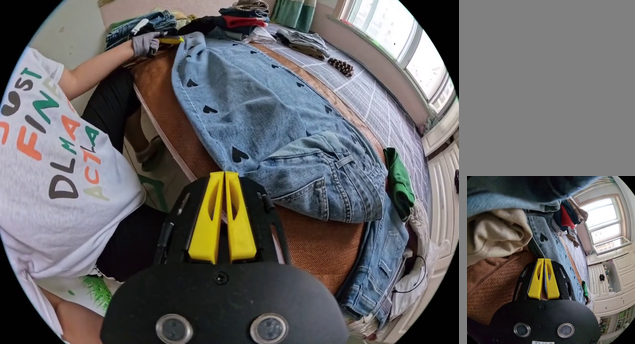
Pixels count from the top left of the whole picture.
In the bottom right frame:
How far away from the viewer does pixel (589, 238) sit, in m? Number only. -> 3.568
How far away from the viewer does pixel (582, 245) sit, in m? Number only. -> 4.175
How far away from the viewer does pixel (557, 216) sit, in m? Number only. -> 0.662
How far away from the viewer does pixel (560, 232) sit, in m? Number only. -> 0.931
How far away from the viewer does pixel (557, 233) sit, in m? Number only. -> 0.914
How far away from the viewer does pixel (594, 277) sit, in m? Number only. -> 2.944
